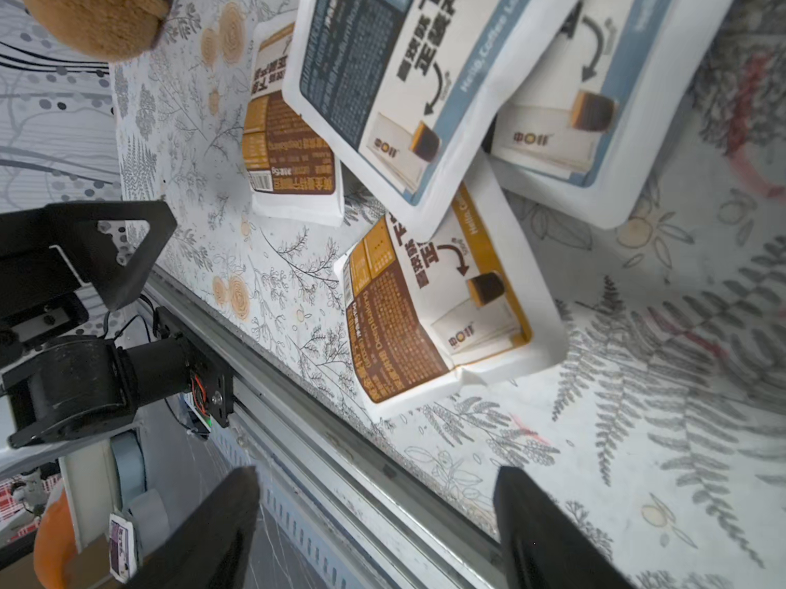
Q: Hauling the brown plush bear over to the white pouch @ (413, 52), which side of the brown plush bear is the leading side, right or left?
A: Right.
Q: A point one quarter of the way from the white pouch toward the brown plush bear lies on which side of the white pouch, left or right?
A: Left.
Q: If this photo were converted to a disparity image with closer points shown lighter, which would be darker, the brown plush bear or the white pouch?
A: The brown plush bear.
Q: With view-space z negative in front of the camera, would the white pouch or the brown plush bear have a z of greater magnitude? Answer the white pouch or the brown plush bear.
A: The brown plush bear.
